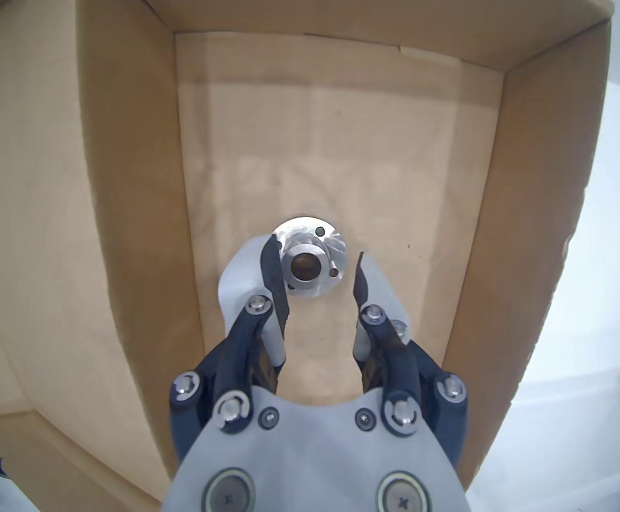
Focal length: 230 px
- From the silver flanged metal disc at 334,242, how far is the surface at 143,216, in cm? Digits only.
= 11
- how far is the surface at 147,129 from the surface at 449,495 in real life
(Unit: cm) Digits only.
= 17
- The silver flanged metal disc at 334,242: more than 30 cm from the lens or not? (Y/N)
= N.
